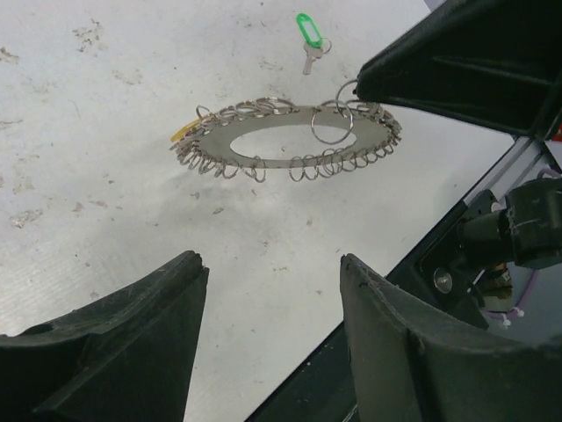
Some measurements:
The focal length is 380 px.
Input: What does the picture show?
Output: It shows a ring-edged grey plate and a green-tagged key on a light, worn surface, with black gripper parts around them.
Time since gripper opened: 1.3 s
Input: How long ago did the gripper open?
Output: The gripper opened 1.3 s ago.
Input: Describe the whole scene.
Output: A flat grey piece with a hole in the middle and many small metal rings along its edge lies on a pale, scuffed surface. A key with a green tag rests nearby, and black gripper parts reach in from the edges. Some dark equipment is visible on the right.
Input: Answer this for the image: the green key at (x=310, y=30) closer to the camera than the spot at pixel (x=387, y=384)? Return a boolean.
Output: false
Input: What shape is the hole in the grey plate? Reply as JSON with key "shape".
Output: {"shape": "oval"}
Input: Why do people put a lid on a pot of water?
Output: A lid keeps the heat in, so the water boils faster.
